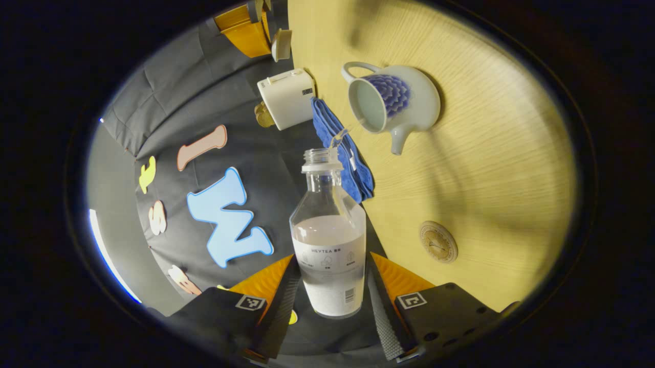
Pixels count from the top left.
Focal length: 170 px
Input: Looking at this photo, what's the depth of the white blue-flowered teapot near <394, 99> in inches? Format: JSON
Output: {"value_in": 3.7}
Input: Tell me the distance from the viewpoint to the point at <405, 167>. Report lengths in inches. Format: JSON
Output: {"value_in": 9.5}
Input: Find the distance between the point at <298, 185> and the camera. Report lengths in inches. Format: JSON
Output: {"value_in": 21.8}
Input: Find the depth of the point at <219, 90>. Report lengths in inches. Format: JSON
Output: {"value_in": 17.8}
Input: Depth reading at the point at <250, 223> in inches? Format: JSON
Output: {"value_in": 20.4}
